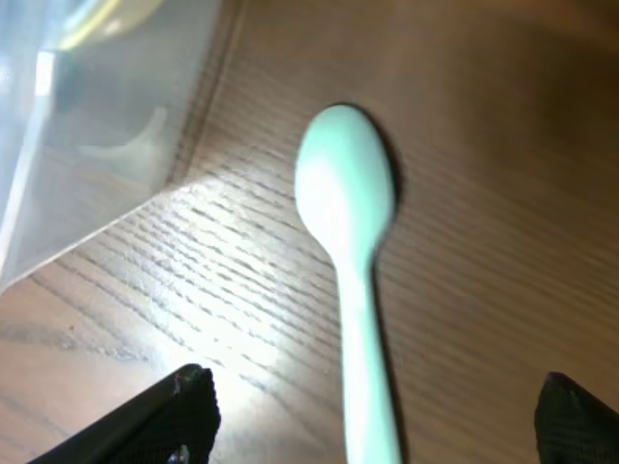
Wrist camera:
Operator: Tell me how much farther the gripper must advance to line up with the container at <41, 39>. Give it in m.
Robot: 0.121 m.
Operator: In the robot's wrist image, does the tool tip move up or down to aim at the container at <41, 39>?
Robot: Up.
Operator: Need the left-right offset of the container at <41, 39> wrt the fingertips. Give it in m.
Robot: Left: 0.120 m.
